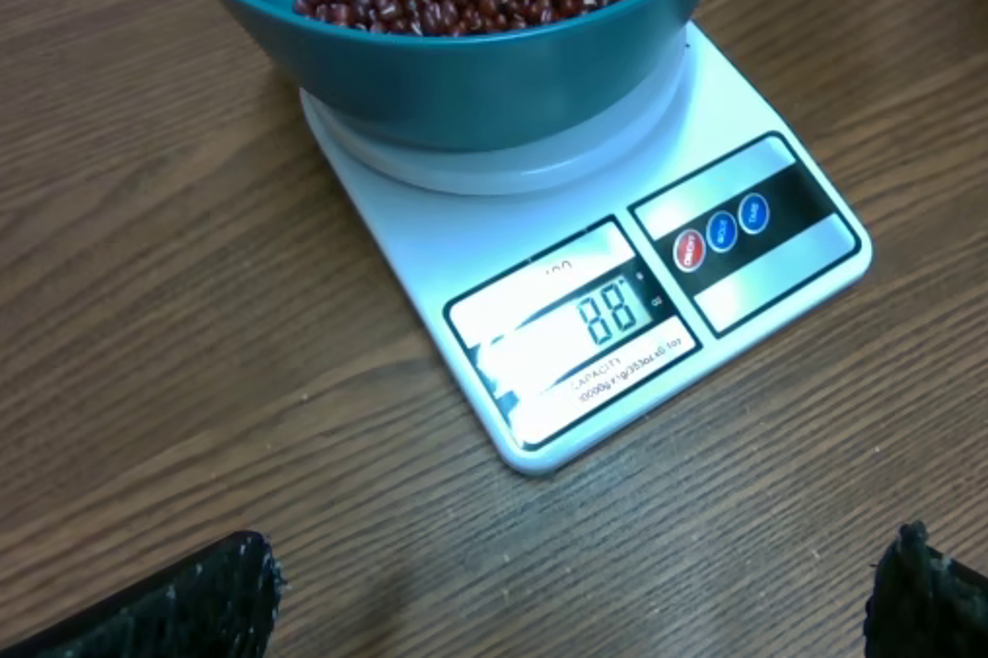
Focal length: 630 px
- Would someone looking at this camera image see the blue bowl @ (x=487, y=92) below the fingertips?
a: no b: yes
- a: no
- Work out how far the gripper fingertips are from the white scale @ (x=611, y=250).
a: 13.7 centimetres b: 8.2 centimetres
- a: 13.7 centimetres
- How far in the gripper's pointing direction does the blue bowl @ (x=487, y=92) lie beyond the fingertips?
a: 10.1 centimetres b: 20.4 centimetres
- a: 10.1 centimetres
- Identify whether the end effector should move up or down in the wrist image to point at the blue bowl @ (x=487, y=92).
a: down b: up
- b: up
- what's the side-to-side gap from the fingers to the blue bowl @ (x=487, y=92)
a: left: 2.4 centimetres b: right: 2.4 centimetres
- a: left: 2.4 centimetres
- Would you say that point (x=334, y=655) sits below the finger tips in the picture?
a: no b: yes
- b: yes
